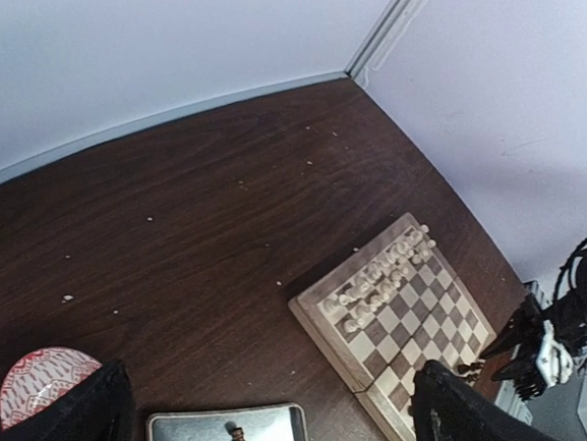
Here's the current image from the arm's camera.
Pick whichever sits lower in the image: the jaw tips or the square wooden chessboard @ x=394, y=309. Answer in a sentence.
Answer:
The jaw tips are lower in the image.
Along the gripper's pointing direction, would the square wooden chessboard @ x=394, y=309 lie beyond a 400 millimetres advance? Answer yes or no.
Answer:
No.
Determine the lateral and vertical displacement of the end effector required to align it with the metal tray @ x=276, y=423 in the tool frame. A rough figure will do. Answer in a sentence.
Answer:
In the gripper's own frame, pointing the fingers straight at the metal tray @ x=276, y=423 calls for a shift of 4 millimetres to the right and 263 millimetres down.
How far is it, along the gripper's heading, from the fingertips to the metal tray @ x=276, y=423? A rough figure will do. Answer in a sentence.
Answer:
The forward offset of the metal tray @ x=276, y=423 from the gripper's fingertips along the tool axis is 135 millimetres.
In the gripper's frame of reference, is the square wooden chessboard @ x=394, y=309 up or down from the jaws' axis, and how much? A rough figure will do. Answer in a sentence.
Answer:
For the arm to point straight at the square wooden chessboard @ x=394, y=309, its up/down shift in the gripper's own frame is 223 millimetres down.
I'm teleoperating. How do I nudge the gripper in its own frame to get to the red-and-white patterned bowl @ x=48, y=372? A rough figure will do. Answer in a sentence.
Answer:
Using the gripper's own axes, the move from the fingertips to the red-and-white patterned bowl @ x=48, y=372 is 210 millimetres to the left, 157 millimetres down and 98 millimetres forward.
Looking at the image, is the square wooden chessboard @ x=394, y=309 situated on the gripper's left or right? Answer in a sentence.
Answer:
To bring the tool in line with the square wooden chessboard @ x=394, y=309, nudge it right.
